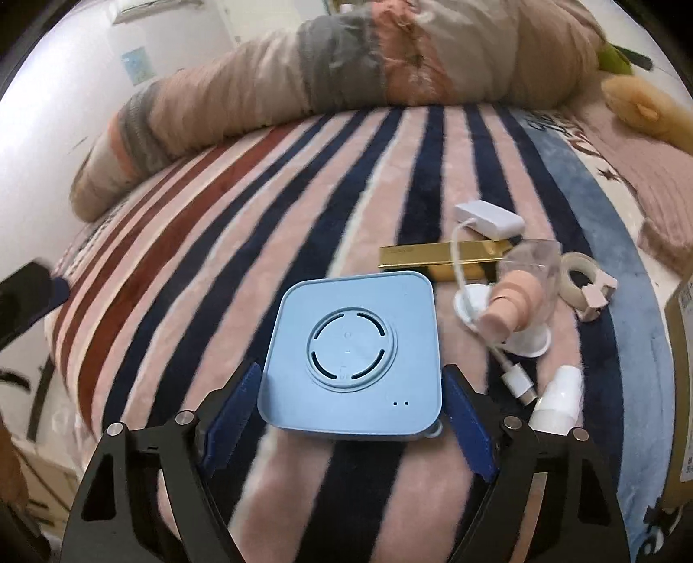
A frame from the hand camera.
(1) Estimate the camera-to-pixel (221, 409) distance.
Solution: Its depth is about 76 millimetres.
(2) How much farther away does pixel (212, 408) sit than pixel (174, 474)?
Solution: Looks like 30 millimetres.
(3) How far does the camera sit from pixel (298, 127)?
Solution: Close to 434 millimetres.
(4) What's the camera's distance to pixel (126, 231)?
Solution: Maybe 365 millimetres.
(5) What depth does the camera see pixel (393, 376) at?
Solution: It's 102 millimetres away.
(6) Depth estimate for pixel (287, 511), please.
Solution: Looks like 95 millimetres.
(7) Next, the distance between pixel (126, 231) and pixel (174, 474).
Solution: Estimated: 517 millimetres.
